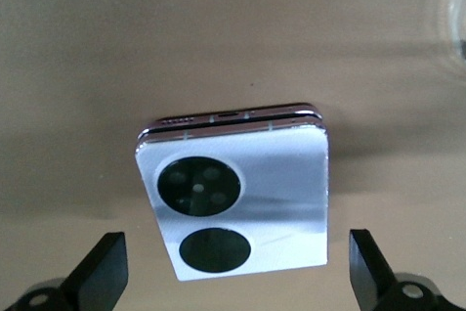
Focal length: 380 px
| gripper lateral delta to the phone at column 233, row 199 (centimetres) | 0.1 left |
